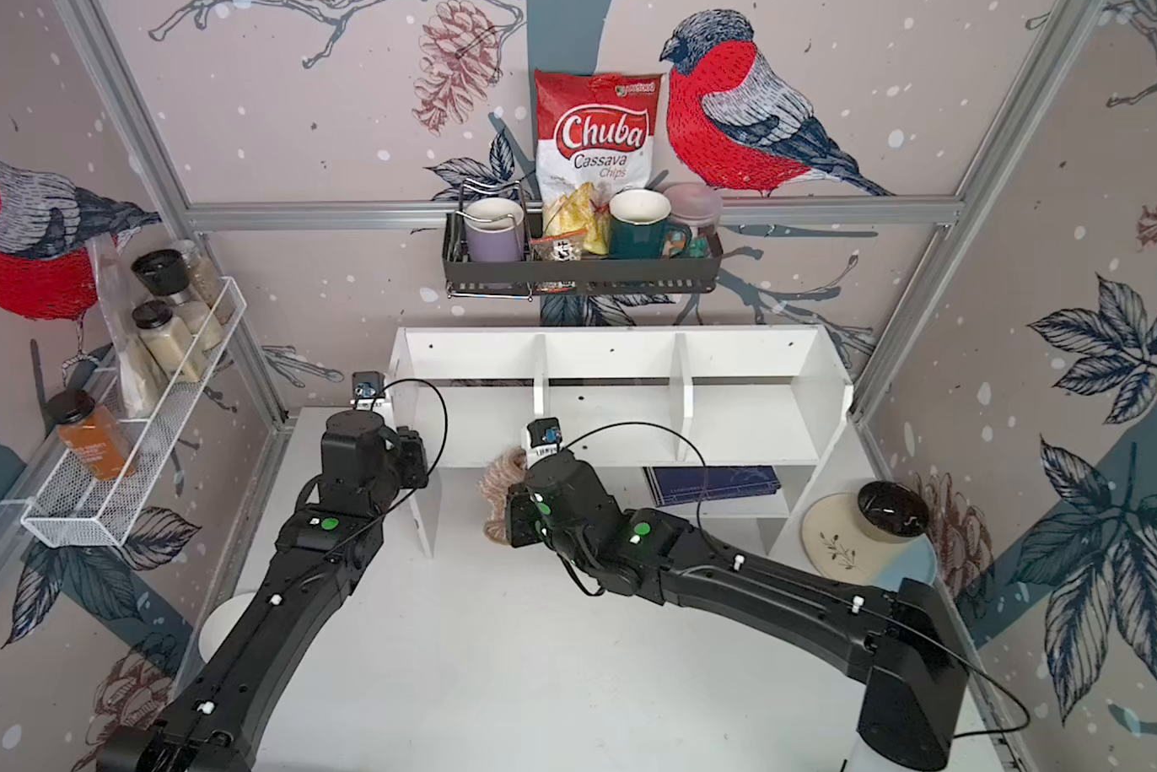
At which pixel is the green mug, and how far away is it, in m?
(640, 225), 0.817 m
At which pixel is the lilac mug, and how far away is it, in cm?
(494, 225), 81.6 cm
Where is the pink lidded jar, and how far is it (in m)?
(696, 207), 0.857 m
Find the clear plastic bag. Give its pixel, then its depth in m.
(137, 394), 0.714 m
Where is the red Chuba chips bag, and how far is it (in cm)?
(602, 135), 80.2 cm
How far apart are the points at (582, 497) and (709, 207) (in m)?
0.512
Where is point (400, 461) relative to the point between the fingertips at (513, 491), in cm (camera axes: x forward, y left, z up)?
-9.0, 12.7, 4.0
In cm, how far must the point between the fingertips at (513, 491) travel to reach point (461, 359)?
20.6
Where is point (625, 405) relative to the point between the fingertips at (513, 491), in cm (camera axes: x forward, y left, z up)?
8.8, -16.0, 12.1
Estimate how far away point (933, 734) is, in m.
0.446
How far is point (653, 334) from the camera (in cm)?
82.9
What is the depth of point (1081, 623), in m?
0.780
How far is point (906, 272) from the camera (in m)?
1.083
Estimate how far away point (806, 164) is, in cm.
93.0
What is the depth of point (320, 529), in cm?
57.5
